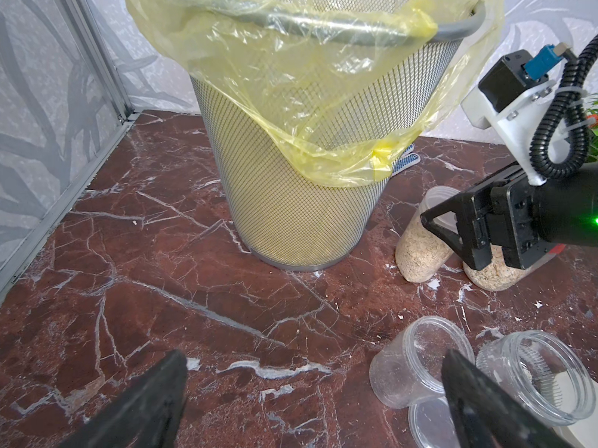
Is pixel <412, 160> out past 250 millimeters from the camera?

Yes

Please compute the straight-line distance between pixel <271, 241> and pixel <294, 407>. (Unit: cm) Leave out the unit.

17.0

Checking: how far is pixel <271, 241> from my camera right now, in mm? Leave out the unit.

316

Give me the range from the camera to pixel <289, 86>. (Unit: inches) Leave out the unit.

5.8

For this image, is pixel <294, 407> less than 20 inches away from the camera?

Yes

